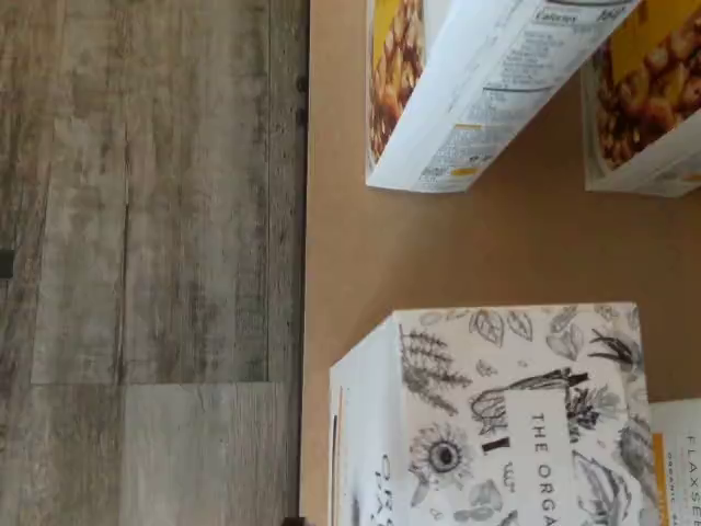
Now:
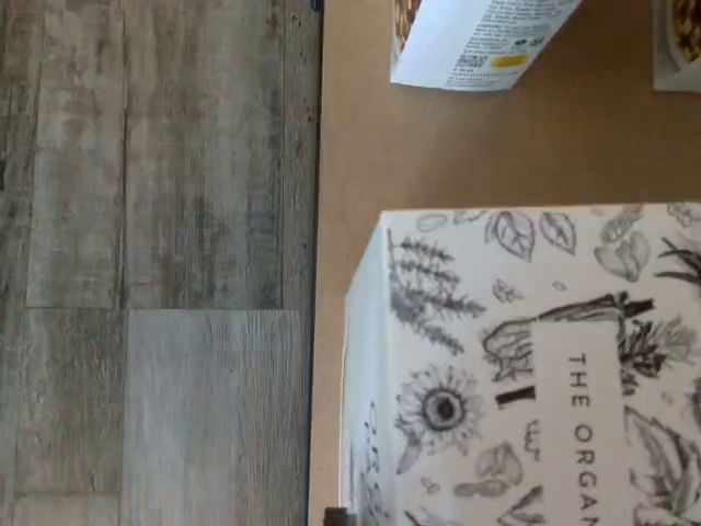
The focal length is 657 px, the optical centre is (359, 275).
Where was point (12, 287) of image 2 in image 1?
[18, 366]
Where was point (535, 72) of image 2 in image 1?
[487, 178]
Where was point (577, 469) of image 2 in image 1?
[541, 497]
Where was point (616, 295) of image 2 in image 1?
[562, 370]
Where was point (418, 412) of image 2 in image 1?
[426, 459]
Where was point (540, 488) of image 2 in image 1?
[515, 512]
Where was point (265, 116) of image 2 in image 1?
[252, 209]
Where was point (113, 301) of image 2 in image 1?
[112, 378]
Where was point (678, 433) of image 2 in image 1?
[610, 469]
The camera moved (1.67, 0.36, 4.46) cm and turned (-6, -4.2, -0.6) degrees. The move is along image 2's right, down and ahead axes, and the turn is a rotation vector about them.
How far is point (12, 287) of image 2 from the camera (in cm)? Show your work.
In image 1: (18, 366)
Lens distortion: small
Without the rotation = (18, 366) rotated by (6, 4.2, 0.6) degrees = (79, 292)
Disparity in x = 79 - 12 = 67 px
Pixels from centre = 79 - 359 = -280 px
Depth = (focal length * move right - pixels from centre * move ahead) / disparity = (657 * 1.67 - (-280) * 4.46) / 67 = (1097.19 - (-1248.8)) / 67 = 2345.99 / 67 = 35.0 cm
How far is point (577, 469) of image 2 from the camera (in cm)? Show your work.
In image 1: (541, 497)
Lens distortion: small
Without the rotation = (541, 497) rotated by (6, 4.2, 0.6) degrees = (586, 429)
Disparity in y = 429 - 469 = -40 px
Pixels from centre = 429 - 275 = 154 px
Depth = (focal length * move down - pixels from centre * move ahead) / disparity = (657 * 0.36 - 154 * 4.46) / (-40) = (236.52 - 686.84) / (-40) = -450.32 / (-40) = 11.3 cm
